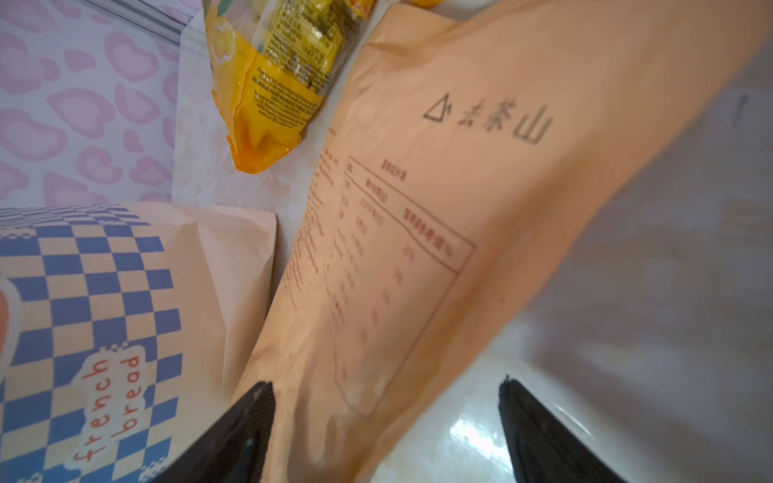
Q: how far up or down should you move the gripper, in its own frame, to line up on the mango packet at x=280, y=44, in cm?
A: 11.3cm up
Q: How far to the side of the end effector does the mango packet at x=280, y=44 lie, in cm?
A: 5.6cm to the left
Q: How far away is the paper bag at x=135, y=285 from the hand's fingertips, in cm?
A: about 14.4cm
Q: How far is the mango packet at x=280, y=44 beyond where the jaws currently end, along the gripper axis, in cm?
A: about 12.2cm
